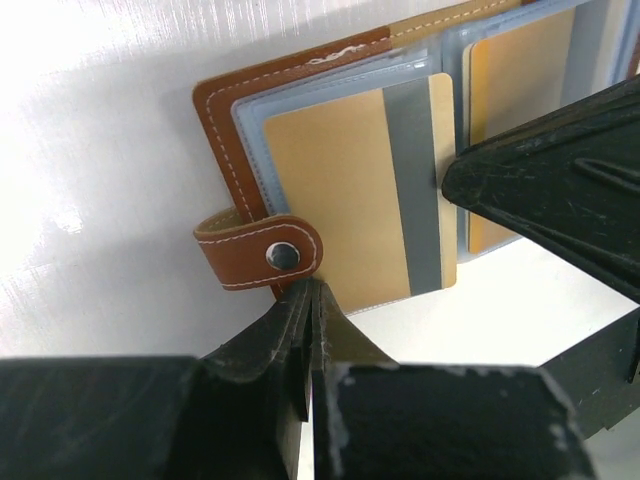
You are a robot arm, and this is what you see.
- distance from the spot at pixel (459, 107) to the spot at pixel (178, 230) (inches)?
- Around 4.2 inches
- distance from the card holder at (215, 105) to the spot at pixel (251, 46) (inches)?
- Around 0.8 inches
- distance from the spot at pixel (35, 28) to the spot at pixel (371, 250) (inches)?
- Around 4.7 inches
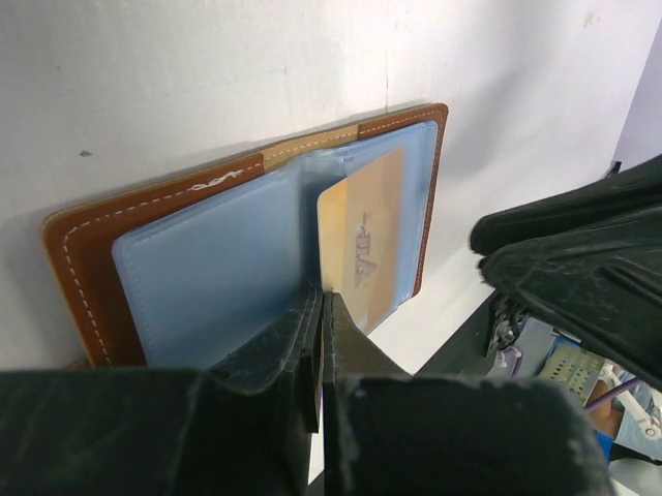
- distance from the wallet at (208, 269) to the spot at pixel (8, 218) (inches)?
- Around 1.8 inches
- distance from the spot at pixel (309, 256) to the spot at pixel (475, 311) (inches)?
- Around 9.4 inches
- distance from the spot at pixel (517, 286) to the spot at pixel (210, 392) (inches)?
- Around 4.8 inches
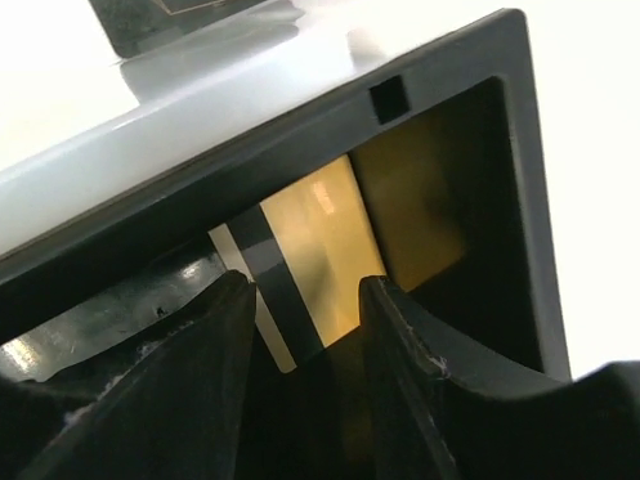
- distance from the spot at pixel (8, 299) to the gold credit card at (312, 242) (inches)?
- Around 4.4 inches
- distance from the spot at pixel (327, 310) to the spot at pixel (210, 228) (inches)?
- Around 4.5 inches
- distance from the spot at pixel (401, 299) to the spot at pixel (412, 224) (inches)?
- Around 1.8 inches
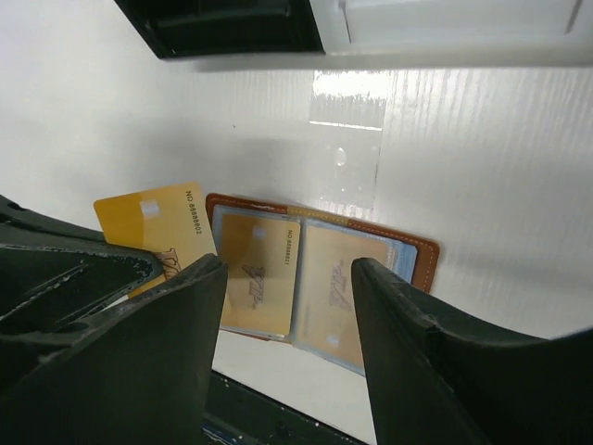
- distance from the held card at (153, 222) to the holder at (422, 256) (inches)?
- Around 6.0 inches
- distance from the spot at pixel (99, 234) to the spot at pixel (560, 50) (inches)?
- Around 9.9 inches
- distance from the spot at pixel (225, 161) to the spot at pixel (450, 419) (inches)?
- Around 9.3 inches
